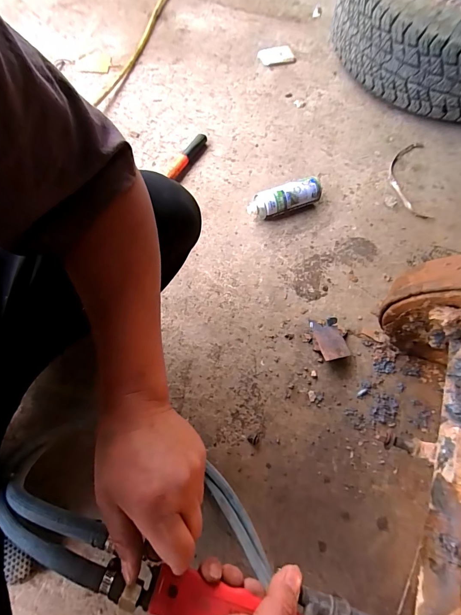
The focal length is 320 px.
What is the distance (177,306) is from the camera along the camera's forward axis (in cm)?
73.6

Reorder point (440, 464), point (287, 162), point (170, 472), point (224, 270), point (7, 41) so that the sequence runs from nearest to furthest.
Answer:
point (7, 41) < point (170, 472) < point (440, 464) < point (224, 270) < point (287, 162)

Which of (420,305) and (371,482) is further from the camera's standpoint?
(371,482)

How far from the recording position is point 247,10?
3.504ft

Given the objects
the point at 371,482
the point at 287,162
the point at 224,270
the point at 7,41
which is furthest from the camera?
the point at 287,162

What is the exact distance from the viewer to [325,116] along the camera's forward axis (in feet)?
3.08

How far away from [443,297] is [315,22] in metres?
1.08

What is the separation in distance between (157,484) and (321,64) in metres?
1.22

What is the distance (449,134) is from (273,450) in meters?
0.96

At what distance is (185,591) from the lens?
10.59 inches

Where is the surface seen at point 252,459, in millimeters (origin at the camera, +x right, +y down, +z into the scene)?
(41, 295, 635)

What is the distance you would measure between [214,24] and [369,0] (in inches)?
20.73

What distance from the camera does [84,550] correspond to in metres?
0.57

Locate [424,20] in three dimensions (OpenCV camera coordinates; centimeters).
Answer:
(44.0, -65.7, 74.5)

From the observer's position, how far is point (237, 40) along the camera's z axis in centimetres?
102.6

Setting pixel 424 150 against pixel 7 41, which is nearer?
pixel 7 41

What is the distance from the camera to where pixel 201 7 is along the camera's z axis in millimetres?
1083

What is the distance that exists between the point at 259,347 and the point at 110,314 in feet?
1.54

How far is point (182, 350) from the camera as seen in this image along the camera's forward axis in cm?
70.0

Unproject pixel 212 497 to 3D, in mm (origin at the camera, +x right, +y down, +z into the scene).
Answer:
(-35, 344, 592)

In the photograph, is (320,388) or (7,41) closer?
(7,41)

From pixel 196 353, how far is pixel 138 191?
461mm

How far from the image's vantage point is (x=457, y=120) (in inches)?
34.67
